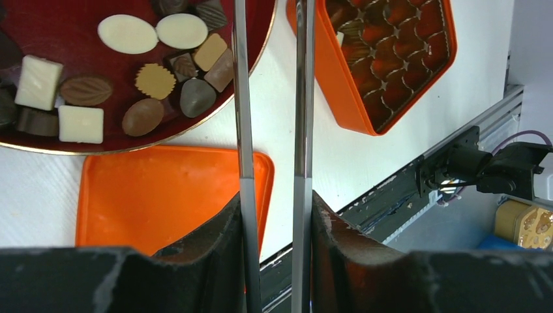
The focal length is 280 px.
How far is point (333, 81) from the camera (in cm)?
31.6
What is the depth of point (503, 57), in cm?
57.1
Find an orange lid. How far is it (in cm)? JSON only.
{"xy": [163, 195], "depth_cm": 27.5}
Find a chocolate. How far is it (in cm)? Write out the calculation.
Position in the image: (143, 116)
Endpoints: (126, 134), (159, 100)
Span in pixels = √((159 - 126)² + (134 - 100)²) = 47 px
Physical span ≈ 3.8 cm
Distance from the camera = focal length × physical span / span in pixels = 280 × 3.8 / 47 = 22.6 cm
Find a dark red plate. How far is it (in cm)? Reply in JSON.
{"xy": [59, 19], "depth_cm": 20.2}
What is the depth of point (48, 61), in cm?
19.7
